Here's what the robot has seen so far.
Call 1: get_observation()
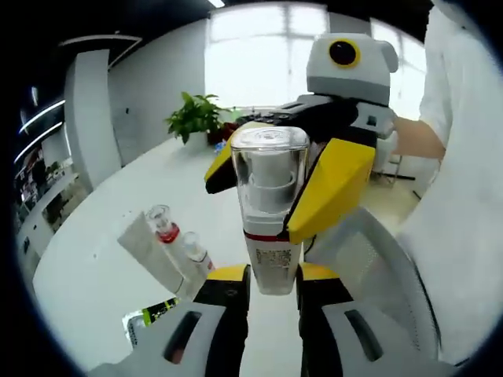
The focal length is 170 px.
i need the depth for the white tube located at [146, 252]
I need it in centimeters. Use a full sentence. From the viewpoint of this photo, the white tube located at [146, 252] is 17.4 centimetres away.
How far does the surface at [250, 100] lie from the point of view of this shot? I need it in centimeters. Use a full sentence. The camera is separated from the surface at [250, 100] by 198.2 centimetres.
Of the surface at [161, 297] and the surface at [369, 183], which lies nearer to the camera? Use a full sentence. In the comparison between the surface at [161, 297] and the surface at [369, 183], the closer to the camera is the surface at [161, 297].
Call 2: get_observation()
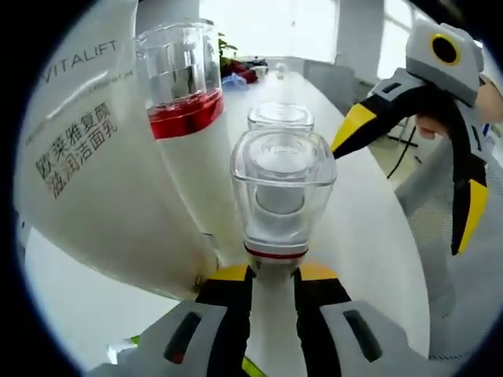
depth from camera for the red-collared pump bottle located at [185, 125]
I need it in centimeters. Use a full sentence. The red-collared pump bottle located at [185, 125] lies at roughly 5.6 centimetres from the camera.
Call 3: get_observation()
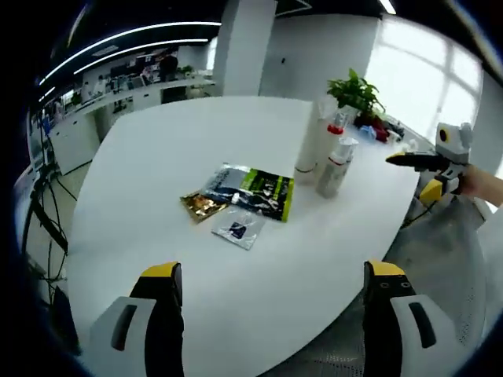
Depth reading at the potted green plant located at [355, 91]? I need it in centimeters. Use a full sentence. Seen from the camera, the potted green plant located at [355, 91] lies at a depth of 81.1 centimetres.
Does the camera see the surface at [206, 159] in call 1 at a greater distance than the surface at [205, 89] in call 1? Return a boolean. false
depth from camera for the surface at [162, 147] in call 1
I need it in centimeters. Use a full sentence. From where the picture was taken, the surface at [162, 147] in call 1 is about 112.6 centimetres away.
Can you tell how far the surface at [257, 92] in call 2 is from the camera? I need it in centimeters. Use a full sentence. The photo places the surface at [257, 92] in call 2 at a depth of 55.3 centimetres.
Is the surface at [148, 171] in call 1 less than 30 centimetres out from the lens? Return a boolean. false
